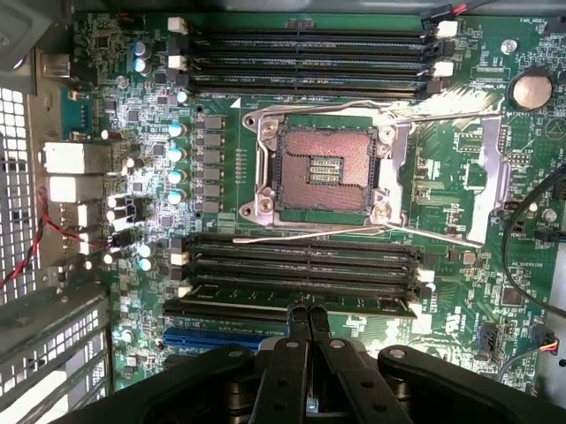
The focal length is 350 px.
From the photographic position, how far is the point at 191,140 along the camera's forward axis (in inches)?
8.61

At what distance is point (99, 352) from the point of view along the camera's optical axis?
235mm

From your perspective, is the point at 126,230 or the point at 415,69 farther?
the point at 126,230

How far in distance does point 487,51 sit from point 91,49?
0.782ft

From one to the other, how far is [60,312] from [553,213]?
294 mm

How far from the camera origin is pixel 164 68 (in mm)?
214

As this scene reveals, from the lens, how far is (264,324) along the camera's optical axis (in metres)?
0.232

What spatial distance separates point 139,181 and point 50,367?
4.59 inches

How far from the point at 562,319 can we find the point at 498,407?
18.6 cm

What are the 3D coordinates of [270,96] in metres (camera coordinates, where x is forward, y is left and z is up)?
(0.210, 0.007, 0.072)

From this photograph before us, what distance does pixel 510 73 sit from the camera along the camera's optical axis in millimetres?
196

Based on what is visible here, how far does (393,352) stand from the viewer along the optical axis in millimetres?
103

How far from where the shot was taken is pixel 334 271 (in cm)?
22.0

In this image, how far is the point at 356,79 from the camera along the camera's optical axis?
20.3cm

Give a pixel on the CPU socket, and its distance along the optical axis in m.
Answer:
[323,169], 0.212 m

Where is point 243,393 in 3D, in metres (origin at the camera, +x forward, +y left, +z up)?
(0.098, 0.011, -0.050)

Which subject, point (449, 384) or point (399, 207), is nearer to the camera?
point (449, 384)
